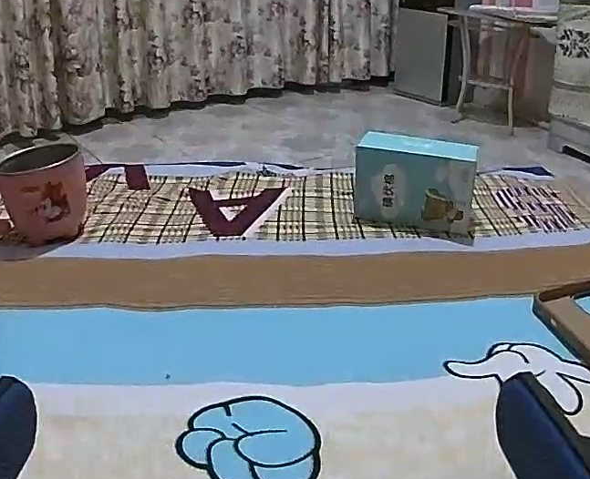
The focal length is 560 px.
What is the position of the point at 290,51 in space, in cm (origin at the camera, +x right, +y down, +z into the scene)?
(-1.8, -99.7, 288.1)

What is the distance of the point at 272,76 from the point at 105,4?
98.2cm

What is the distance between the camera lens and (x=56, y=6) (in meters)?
2.070

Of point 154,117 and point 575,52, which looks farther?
point 154,117

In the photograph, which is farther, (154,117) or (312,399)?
(154,117)

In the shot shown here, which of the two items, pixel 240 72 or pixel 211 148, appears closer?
pixel 211 148

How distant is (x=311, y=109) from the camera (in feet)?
8.967

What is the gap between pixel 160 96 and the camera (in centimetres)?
258.5

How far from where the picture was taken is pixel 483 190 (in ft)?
1.882

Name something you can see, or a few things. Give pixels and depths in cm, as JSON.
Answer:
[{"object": "light-blue carton", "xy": [416, 183], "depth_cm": 48.6}, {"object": "pink mug", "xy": [34, 195], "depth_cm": 42.3}]

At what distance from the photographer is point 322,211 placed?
52.4 cm

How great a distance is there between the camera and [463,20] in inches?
104.81

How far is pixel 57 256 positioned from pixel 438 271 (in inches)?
12.01

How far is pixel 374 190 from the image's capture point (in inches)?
19.77

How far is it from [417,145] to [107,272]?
0.286m

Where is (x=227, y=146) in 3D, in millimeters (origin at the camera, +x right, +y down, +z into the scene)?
(-265, -369, 2200)

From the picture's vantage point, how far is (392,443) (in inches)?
10.67

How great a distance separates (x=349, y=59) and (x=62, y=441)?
3.060 m
